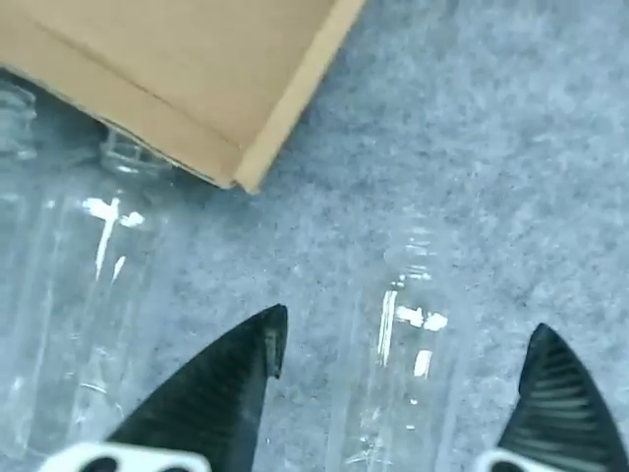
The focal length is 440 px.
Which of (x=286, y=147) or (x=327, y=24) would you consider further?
(x=286, y=147)

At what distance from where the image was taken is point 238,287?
0.161 meters

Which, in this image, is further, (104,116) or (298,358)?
(298,358)

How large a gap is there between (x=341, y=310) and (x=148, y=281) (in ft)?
0.232

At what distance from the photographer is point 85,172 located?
0.149 meters

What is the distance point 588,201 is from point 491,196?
0.107ft

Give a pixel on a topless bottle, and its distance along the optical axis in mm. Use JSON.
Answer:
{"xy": [398, 374], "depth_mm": 172}

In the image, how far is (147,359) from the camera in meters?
0.170

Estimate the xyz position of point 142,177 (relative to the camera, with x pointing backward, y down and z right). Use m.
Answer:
(-0.149, -0.020, -0.061)

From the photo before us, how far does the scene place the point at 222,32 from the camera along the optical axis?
0.439ft

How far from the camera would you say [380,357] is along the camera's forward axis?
6.69 inches

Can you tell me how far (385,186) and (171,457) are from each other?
0.104 metres

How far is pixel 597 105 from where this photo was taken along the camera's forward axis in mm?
141

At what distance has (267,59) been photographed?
136 millimetres

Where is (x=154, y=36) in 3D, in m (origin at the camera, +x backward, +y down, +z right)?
(-0.134, -0.060, -0.052)

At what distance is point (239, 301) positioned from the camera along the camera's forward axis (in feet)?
0.535

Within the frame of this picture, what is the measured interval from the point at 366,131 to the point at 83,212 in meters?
0.100

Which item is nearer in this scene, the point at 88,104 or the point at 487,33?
the point at 88,104
